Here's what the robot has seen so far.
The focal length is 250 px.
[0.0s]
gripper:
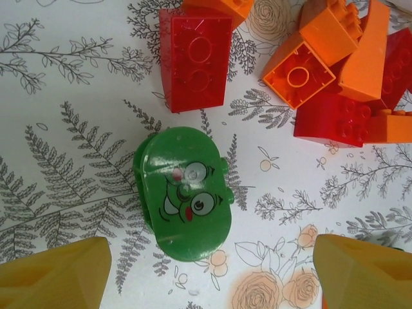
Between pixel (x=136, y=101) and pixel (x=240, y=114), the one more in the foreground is pixel (x=136, y=101).
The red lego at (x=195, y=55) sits 0.125 m from the camera.
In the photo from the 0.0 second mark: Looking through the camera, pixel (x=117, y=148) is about 0.133 m away.
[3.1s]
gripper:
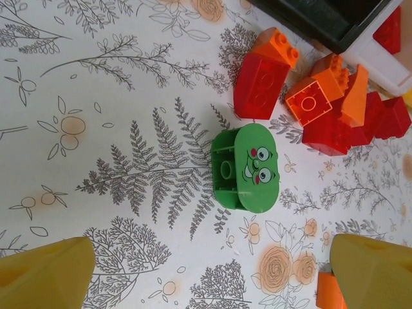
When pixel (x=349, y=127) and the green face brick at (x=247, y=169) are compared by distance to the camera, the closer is the green face brick at (x=247, y=169).
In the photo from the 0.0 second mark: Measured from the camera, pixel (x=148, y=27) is 0.139 m away.
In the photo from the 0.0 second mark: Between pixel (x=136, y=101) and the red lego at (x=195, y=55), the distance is 0.040 m.
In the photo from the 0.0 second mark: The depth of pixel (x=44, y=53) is 0.120 m.
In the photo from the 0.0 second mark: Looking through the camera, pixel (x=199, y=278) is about 0.152 m away.
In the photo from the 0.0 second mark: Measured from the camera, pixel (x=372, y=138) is 0.176 m away.
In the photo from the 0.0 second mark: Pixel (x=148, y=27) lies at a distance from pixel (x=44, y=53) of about 0.054 m.
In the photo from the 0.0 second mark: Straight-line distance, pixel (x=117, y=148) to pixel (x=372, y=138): 0.171 m.
